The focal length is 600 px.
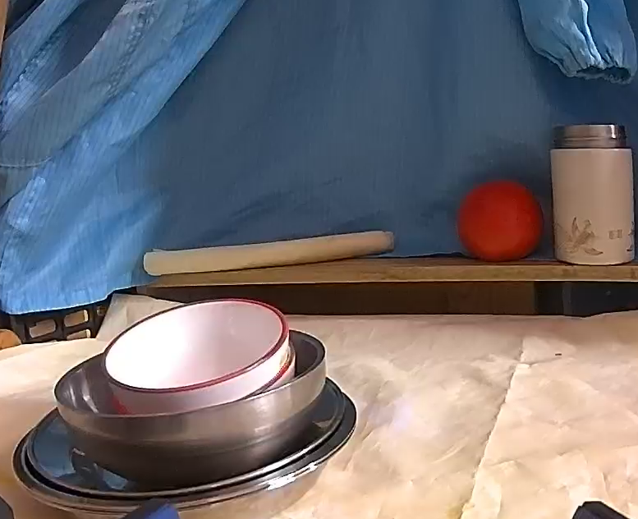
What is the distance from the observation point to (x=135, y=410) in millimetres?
242

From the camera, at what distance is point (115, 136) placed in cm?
51.9

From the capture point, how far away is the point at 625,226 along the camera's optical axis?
17.26 inches

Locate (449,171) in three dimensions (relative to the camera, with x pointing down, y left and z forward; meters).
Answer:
(-0.082, -0.117, 0.545)

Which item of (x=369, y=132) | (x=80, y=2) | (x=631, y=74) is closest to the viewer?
(x=631, y=74)

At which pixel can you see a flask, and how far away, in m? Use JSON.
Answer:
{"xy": [592, 194], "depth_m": 0.437}

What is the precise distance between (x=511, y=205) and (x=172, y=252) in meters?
0.32

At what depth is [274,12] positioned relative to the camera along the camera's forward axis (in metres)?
0.59

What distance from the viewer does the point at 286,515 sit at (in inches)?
9.38

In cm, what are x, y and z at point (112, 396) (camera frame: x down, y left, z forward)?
(5.8, 9.3, 25.8)

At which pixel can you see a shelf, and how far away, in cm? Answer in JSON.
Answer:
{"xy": [516, 272], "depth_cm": 47.2}

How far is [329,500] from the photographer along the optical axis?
250mm

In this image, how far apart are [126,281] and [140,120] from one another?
6.33 inches

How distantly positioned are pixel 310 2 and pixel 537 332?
15.39 inches

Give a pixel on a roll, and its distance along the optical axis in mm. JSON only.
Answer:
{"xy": [270, 251], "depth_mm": 568}

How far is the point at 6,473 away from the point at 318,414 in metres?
0.18

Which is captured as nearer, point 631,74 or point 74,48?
point 631,74

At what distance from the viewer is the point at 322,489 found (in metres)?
0.26

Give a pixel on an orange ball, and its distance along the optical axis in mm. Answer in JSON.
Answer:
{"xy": [500, 218], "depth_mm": 481}

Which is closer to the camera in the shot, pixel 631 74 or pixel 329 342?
pixel 631 74

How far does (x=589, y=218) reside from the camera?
1.445 feet
